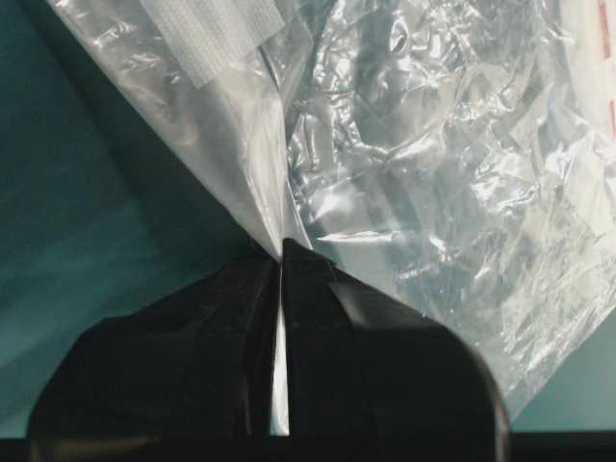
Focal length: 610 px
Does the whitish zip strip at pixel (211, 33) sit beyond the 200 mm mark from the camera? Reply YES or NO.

NO

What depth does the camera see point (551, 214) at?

Depth: 192 mm.

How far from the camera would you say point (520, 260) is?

Somewhere near 188 mm.

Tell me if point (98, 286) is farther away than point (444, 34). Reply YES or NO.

NO

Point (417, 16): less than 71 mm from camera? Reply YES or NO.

NO

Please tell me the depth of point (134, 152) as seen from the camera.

Depth: 115 mm.

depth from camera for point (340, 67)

I'd say 157 mm.

